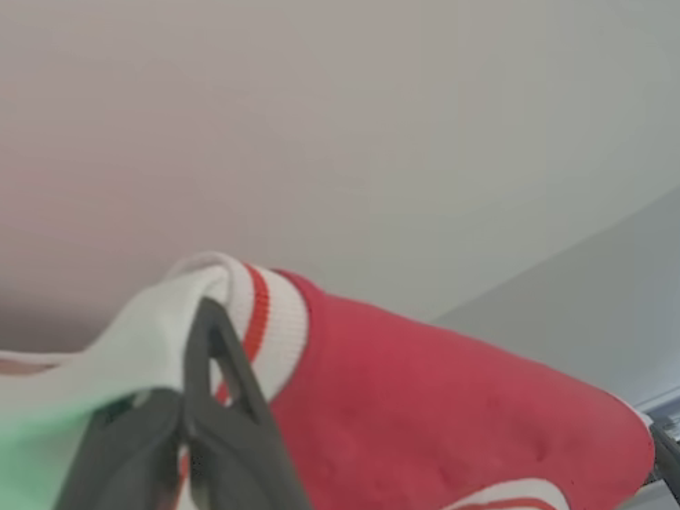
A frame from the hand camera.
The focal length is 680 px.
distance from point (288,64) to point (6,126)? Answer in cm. Roughly 16.4 centimeters in a straight line.
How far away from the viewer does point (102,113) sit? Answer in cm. It's 36.0 centimeters away.
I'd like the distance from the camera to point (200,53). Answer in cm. Roughly 35.9 centimeters.
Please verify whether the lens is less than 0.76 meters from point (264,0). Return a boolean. true
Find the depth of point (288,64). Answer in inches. Close to 15.5 inches.
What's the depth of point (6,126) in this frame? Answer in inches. It's 13.3 inches away.
